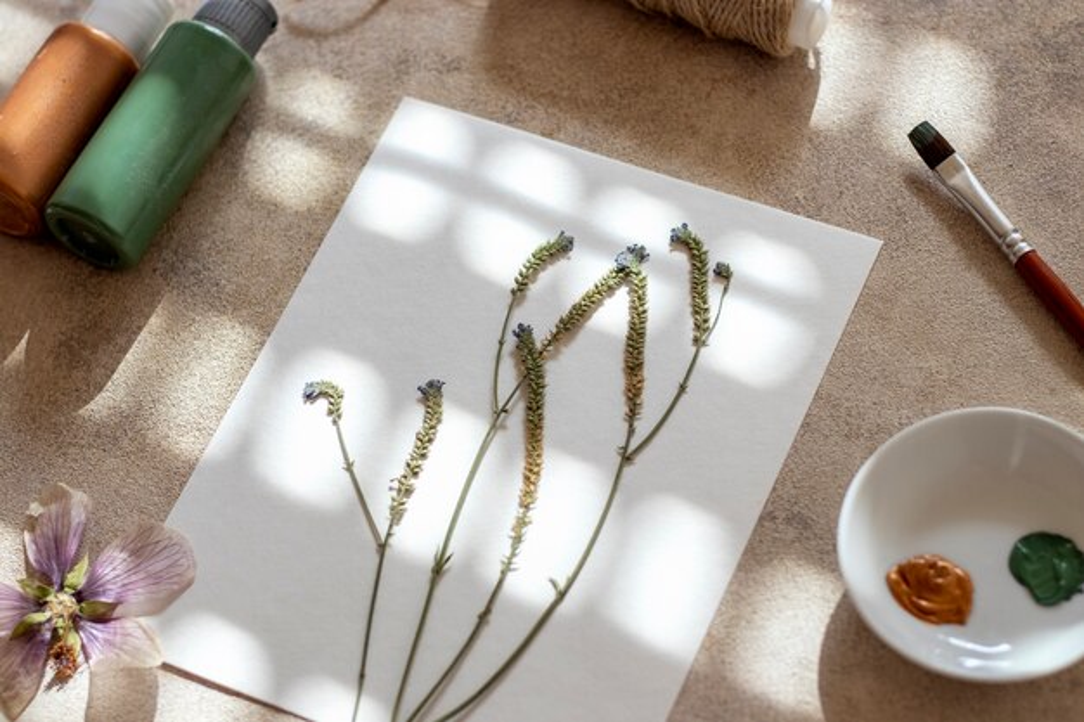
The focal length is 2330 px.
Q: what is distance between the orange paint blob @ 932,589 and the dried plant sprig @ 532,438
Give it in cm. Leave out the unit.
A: 14.3
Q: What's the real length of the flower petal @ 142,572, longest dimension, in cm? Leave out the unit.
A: 4.0
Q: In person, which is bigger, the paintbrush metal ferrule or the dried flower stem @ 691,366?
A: dried flower stem
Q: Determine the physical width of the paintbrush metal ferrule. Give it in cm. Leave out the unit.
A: 0.8
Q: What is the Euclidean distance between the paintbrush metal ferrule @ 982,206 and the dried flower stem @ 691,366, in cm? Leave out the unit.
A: 11.3
